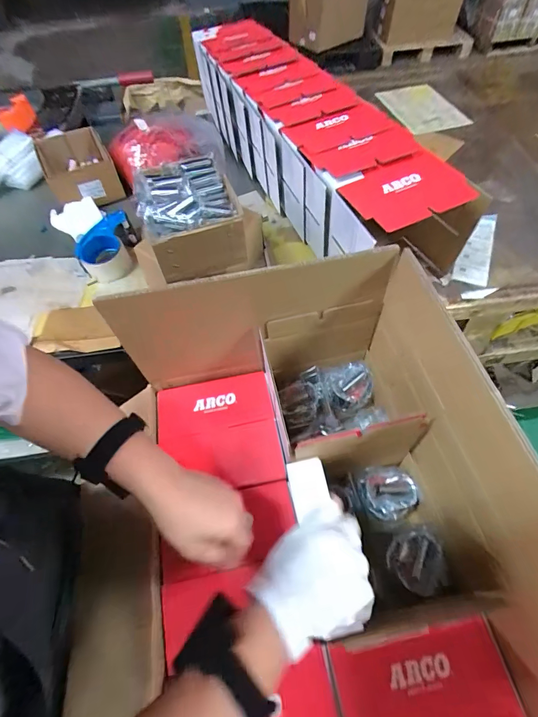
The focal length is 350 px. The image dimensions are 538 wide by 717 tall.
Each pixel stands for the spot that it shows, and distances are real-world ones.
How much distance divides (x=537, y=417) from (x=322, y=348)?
48.14 inches

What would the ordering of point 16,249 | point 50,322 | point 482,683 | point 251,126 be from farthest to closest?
point 16,249, point 251,126, point 50,322, point 482,683

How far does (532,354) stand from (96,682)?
39.99 inches

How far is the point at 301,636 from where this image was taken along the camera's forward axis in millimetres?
299

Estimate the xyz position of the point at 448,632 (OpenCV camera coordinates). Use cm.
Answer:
(19.6, 29.8, 37.7)

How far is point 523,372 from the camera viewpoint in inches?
44.69

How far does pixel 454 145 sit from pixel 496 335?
1.629 feet

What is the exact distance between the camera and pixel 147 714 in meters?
0.248

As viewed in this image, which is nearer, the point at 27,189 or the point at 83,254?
the point at 83,254

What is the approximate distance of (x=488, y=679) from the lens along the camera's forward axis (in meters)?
0.347

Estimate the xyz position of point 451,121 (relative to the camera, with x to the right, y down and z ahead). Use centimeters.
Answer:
(50.4, -65.4, 95.6)

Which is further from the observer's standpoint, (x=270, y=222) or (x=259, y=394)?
(x=270, y=222)

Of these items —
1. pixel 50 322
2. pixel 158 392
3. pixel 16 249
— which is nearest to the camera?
pixel 158 392

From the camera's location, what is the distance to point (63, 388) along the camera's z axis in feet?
1.147

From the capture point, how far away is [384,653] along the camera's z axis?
37.6 cm

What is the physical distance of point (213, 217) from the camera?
53.9 cm

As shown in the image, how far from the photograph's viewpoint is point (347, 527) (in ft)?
1.156

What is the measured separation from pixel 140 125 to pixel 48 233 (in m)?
0.339

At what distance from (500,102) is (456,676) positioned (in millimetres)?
1315

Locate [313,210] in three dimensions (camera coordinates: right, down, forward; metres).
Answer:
(0.081, -0.266, 0.624)

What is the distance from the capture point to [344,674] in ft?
1.213

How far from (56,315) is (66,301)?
3.3cm

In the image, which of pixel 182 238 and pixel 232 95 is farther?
pixel 232 95
